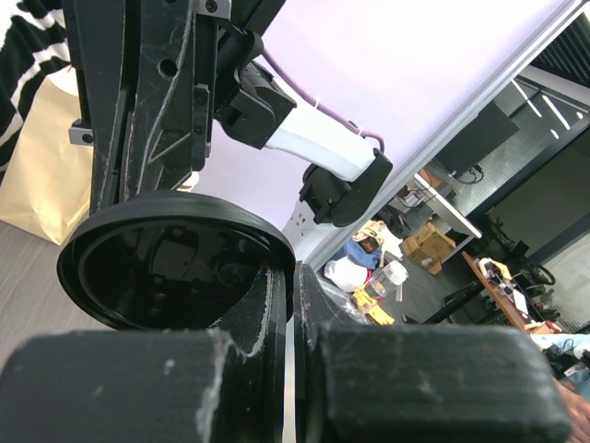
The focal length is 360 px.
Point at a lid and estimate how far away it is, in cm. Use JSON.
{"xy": [162, 258], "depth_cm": 16.2}
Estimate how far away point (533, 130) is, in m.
5.11
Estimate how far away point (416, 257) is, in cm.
440.9
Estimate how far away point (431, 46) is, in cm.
77.1
